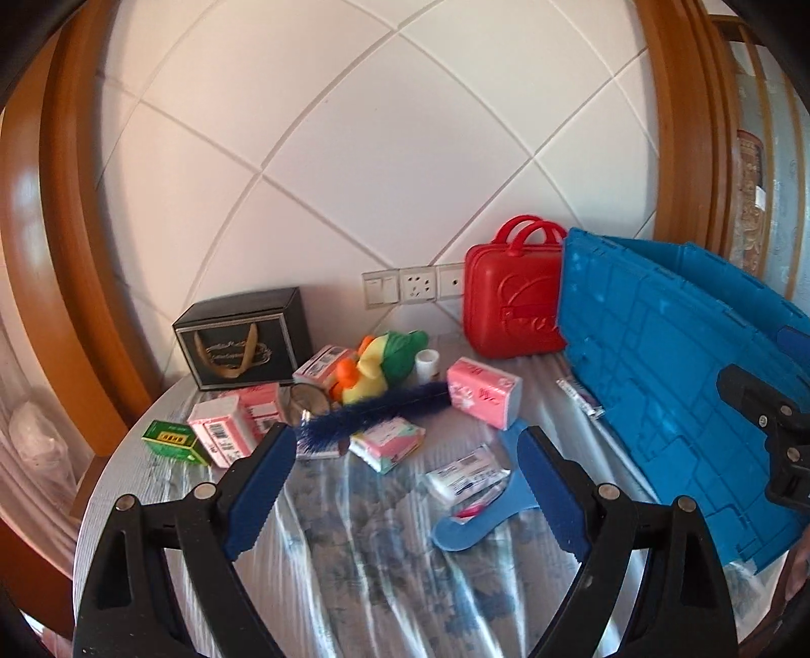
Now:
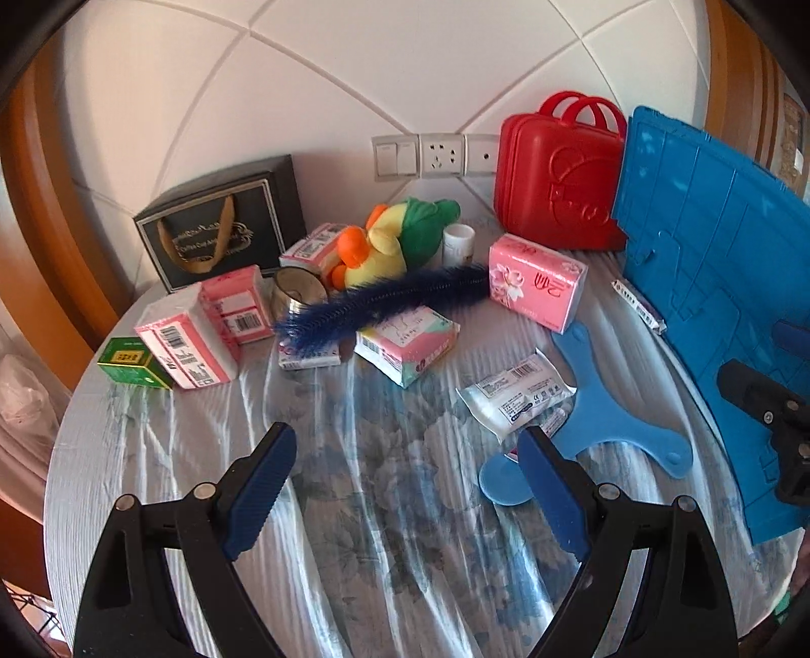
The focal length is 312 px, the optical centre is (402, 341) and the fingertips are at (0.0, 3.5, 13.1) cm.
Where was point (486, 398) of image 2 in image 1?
[439, 480]
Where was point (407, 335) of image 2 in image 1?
[385, 438]
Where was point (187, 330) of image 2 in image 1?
[229, 427]
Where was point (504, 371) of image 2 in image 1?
[455, 461]
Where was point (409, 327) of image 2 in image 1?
[386, 432]
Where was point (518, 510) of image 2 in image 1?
[460, 554]
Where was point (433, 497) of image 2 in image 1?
[400, 545]
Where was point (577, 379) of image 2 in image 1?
[513, 463]
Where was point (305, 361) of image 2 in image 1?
[314, 454]
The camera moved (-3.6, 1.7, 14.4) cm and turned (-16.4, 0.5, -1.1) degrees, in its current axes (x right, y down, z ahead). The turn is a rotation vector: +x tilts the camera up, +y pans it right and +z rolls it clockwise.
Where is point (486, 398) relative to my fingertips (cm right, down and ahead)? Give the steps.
In image 1: (439, 480)
Lens distortion: small
With the camera's turn undone = (439, 480) rotated by (16.4, -0.5, 1.1) degrees = (432, 383)
Parallax in x = 432 − 486 = -54 px
Pixels from centre = 432 − 402 = 30 px
Depth = (focal length × move right − pixels from centre × move ahead) / parallax = (312 × (-3.6) − 30 × 14.4) / (-54) = (-1123.2 − 432) / (-54) = -1555.2 / (-54) = 28.8 cm
Right of the camera ≈ 8.0 cm
Down from the camera ≈ 5.5 cm
From the fingertips = (right, down, depth) − fingertips = (8.0, 5.5, 28.8) − (0.0, 3.5, 13.1) = (8.0, 2.0, 15.7) cm
Would closing now pinch that exact spot? no
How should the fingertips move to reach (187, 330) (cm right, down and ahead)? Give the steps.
In image 1: (229, 427)
Lens distortion: too large to triangulate
Estimated depth ≈ 26.1 cm
Right of the camera ≈ -21.9 cm
Down from the camera ≈ -1.1 cm
From the fingertips = (right, down, depth) − fingertips = (-21.9, -1.1, 26.1) − (0.0, 3.5, 13.1) = (-21.9, -4.6, 13.0) cm
Would closing now pinch that exact spot? no
